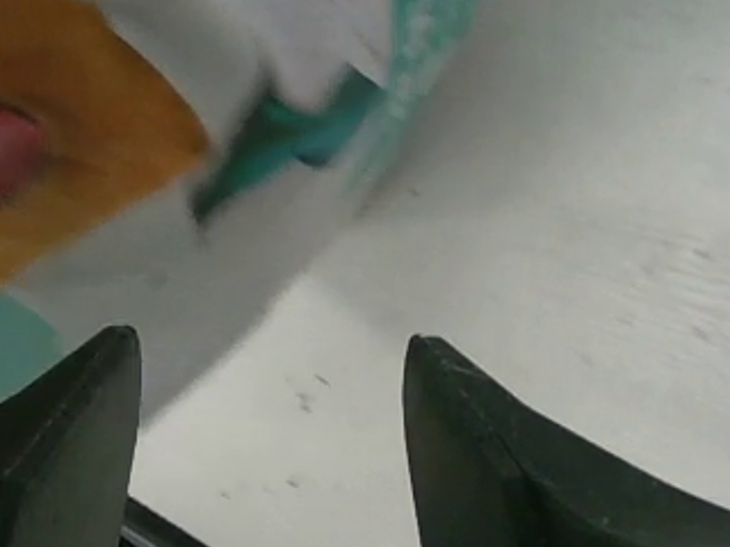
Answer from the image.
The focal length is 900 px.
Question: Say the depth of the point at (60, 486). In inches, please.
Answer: 3.7 inches.

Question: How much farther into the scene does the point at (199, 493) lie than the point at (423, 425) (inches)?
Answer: 12.8 inches.

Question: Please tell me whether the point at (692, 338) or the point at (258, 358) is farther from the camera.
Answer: The point at (258, 358).

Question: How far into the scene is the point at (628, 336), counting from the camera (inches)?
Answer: 11.9 inches.

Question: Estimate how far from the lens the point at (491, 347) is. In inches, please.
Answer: 13.1 inches.

